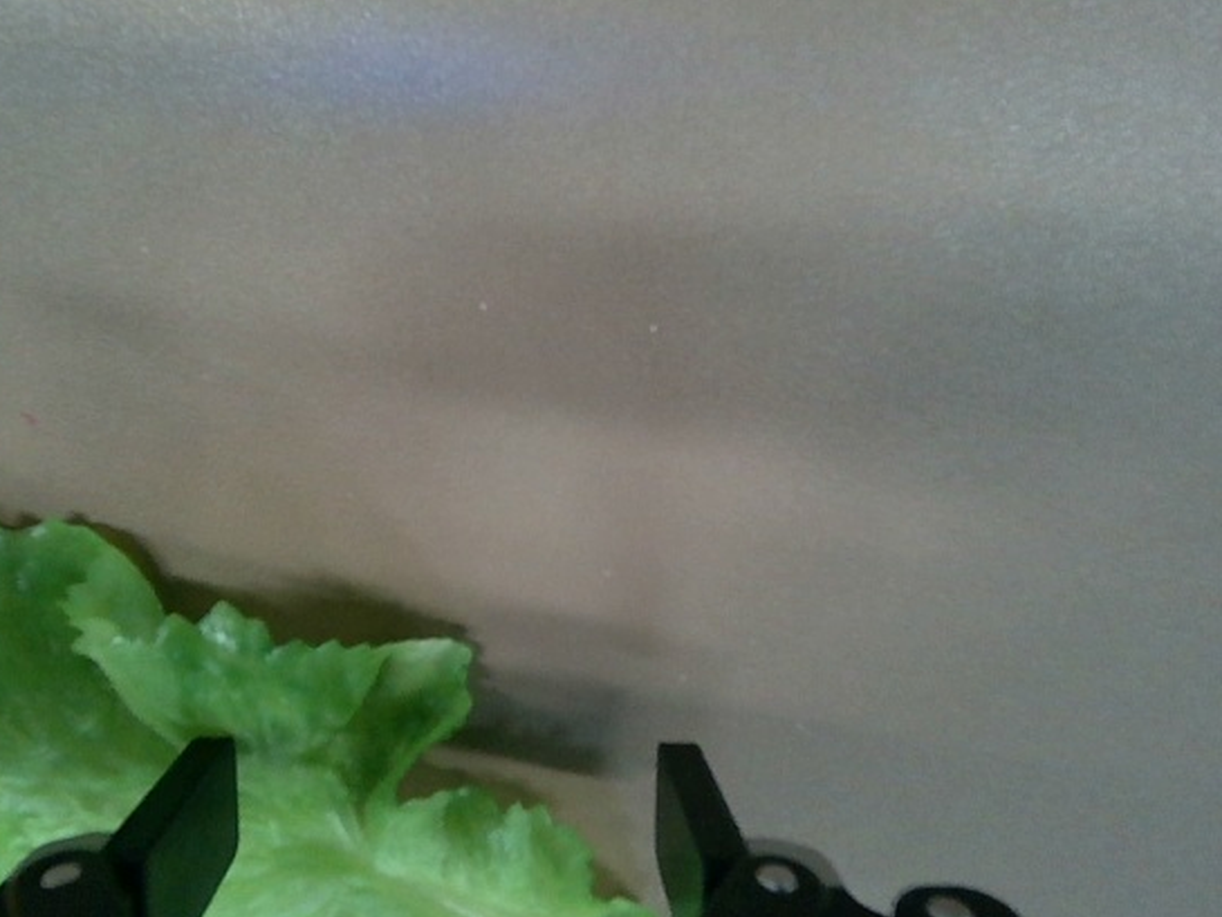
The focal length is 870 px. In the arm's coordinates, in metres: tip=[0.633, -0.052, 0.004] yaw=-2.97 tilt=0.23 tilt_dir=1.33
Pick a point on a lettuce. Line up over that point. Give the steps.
Lettuce: at (48, 684)
Spot straight below the gripper: (453, 774)
Error right in the picture ≈ -0.073 m
Error up in the picture ≈ 0.021 m
Picture right, in the arm's axes = (cos(yaw), sin(yaw)) = (cos(-2.97), sin(-2.97)) = (-0.985, -0.171)
Picture up, in the arm's axes = (-sin(yaw), cos(yaw)) = (0.171, -0.985)
Move = error right × picture right + error up × picture up = -0.073 × (-0.985, -0.171) + 0.021 × (0.171, -0.985) = (0.075, -0.008) m
Target = tip + move = (0.633, -0.052) + (0.075, -0.008) = (0.708, -0.060) m
Distance to move = √(0.075² + (-0.008)²) = 0.075 m
Lined up before the move (within 0.02 m)? 0.075 ≥ 0.02, so no
